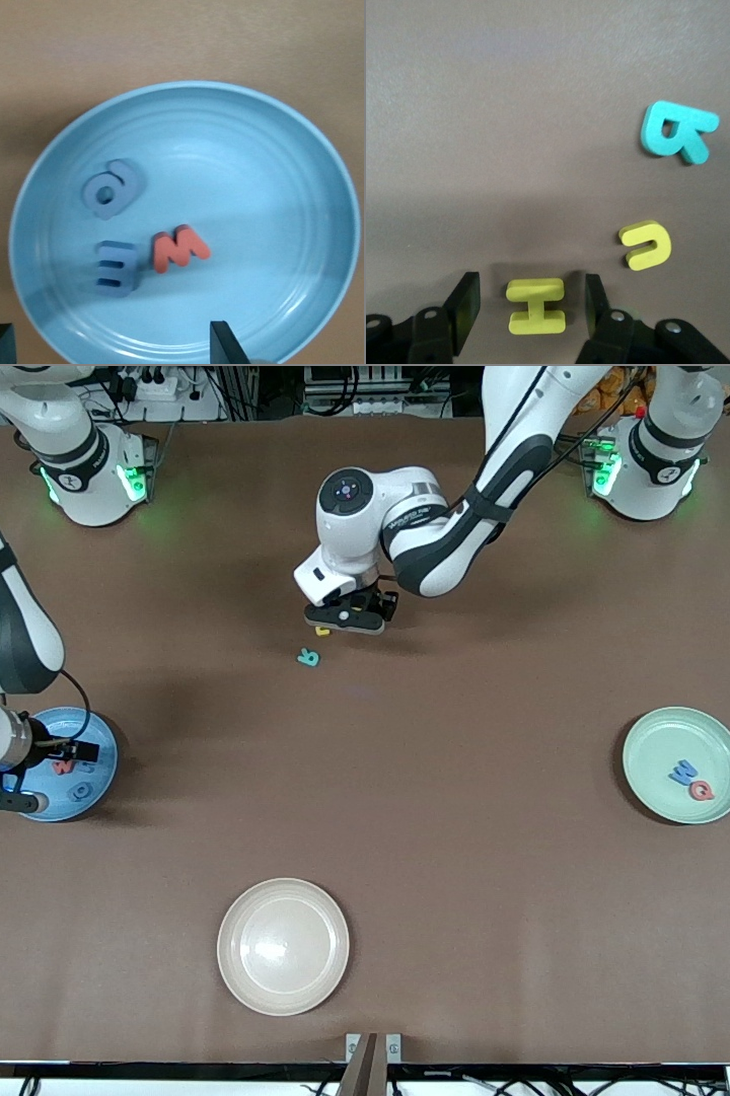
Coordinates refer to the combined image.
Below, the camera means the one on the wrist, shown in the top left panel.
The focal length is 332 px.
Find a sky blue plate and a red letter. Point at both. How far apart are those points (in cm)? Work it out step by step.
Sky blue plate: at (286, 170), depth ~ 18.5 cm
Red letter: at (178, 248), depth ~ 19.9 cm
Gap in the image plane ~ 7.5 cm
Depth gap = 19.9 - 18.5 = 1.4 cm
Total distance = sqrt(gap in the image plane**2 + depth gap**2) = sqrt(7.5**2 + 1.4**2) = 7.6 cm
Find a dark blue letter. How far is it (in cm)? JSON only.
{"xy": [115, 268], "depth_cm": 20.6}
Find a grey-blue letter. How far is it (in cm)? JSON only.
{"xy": [107, 191], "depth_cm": 19.3}
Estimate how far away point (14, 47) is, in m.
0.17
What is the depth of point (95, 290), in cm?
21.3
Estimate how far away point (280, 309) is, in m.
0.21
